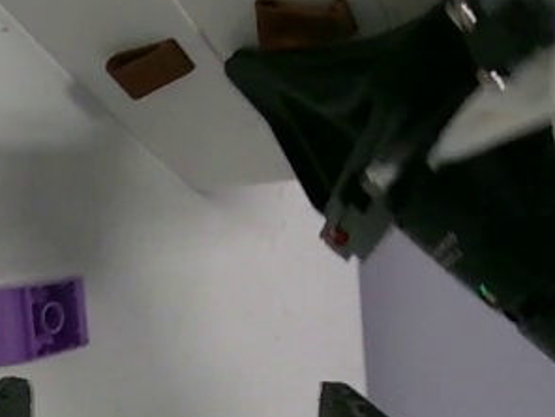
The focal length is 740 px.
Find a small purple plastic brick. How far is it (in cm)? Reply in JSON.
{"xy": [27, 324], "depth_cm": 29.7}
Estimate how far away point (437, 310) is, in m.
0.74
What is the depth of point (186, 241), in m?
0.44
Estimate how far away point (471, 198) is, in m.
0.24
